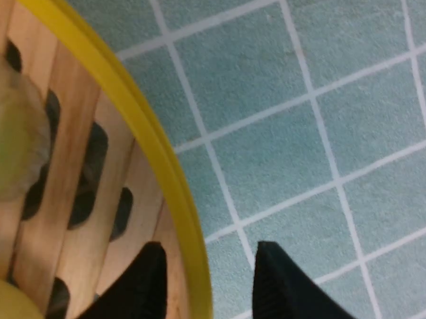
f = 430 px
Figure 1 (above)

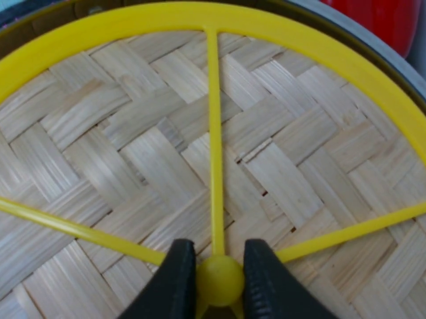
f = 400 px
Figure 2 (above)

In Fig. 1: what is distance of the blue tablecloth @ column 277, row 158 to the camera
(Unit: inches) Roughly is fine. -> Approximately 7 inches.
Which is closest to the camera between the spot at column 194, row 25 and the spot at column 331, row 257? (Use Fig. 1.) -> That would be the spot at column 194, row 25.
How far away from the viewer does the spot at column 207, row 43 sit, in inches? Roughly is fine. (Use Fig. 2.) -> It's about 6 inches away.
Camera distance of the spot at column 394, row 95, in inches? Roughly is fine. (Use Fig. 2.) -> It's roughly 6 inches from the lens.
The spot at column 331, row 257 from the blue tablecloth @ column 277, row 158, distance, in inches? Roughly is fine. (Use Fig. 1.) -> Just about 2 inches.
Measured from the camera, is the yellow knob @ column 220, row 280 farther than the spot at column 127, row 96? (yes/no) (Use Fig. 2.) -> no
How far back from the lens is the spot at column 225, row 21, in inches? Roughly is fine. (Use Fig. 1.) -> Close to 6 inches.
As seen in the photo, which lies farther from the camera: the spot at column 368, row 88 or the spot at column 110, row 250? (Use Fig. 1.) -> Farther: the spot at column 368, row 88
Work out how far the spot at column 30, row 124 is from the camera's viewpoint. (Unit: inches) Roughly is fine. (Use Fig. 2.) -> Close to 5 inches.
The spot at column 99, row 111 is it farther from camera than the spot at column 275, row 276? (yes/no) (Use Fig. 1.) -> yes
